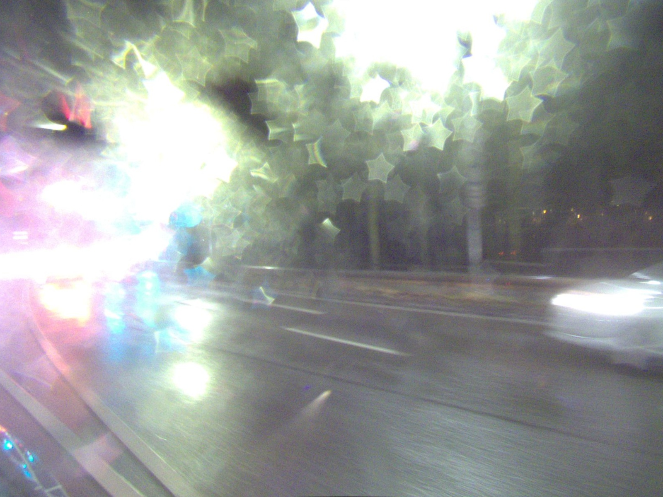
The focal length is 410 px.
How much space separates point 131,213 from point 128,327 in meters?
10.3

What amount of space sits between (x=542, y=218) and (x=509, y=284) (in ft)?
16.0

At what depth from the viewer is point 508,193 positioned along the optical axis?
16739mm

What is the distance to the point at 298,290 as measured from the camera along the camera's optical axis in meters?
14.0

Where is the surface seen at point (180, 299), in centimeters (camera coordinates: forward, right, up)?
(1344, -481, -158)

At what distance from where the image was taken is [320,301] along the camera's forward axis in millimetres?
11893

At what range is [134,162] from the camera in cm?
3146

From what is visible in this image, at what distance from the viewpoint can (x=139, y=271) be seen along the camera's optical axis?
35.2 meters

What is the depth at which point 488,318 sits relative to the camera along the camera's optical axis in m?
8.48

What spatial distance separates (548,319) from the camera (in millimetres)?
7695

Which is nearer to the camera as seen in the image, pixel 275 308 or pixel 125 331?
pixel 275 308

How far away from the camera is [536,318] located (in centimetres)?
788

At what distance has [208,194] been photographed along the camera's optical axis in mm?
29133

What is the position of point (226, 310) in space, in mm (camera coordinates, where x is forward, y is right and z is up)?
(10439, -2609, -1498)

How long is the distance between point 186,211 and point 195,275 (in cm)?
1575

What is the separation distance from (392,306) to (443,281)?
140cm

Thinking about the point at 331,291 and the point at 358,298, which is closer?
the point at 358,298

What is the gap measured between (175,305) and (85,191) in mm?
31407

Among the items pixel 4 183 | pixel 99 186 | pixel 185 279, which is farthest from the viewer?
pixel 4 183

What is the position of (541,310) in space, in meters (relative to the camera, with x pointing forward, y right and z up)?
(8.03, 4.17, -1.20)

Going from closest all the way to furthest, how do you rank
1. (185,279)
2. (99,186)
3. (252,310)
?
(252,310)
(185,279)
(99,186)

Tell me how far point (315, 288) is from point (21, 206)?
51.9 meters

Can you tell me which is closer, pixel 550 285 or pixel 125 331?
pixel 550 285
